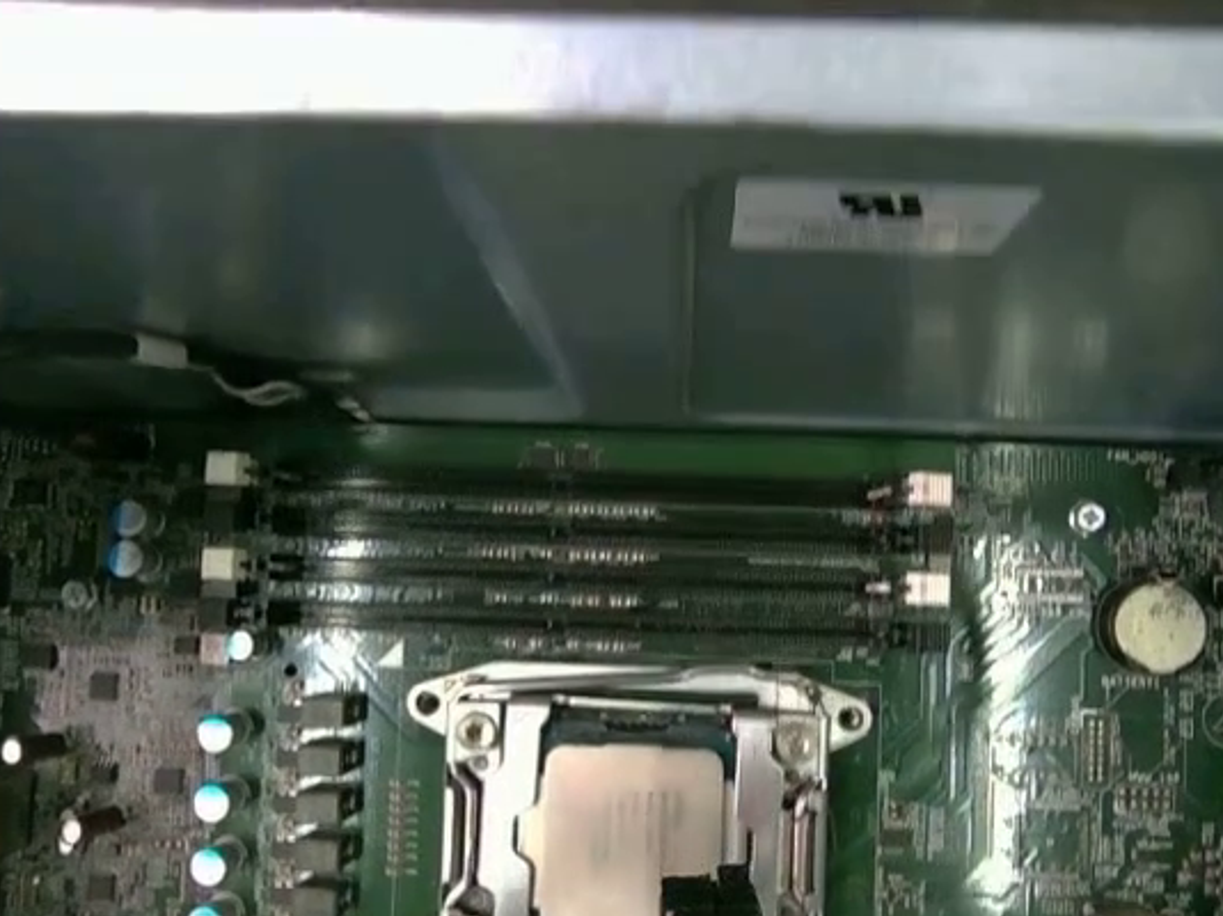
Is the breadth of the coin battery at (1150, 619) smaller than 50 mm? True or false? True.
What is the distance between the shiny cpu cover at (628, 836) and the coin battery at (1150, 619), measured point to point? Approx. 123 mm.
